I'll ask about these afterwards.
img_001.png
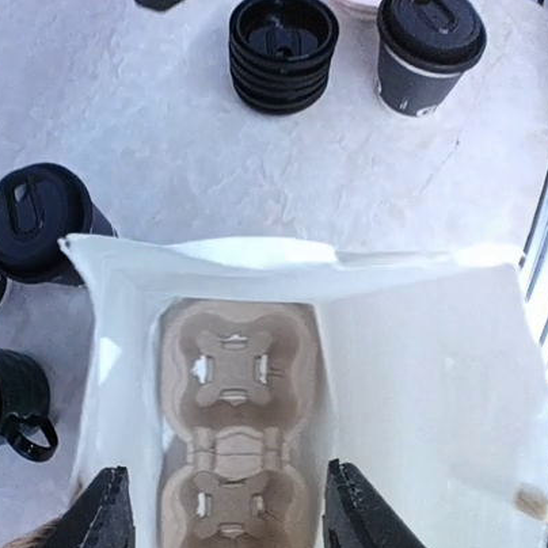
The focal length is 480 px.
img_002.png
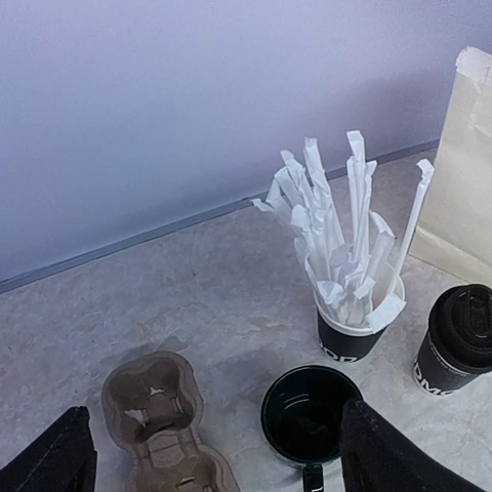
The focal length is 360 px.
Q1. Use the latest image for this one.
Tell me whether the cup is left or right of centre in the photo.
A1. right

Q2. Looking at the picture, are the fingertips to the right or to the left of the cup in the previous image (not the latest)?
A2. right

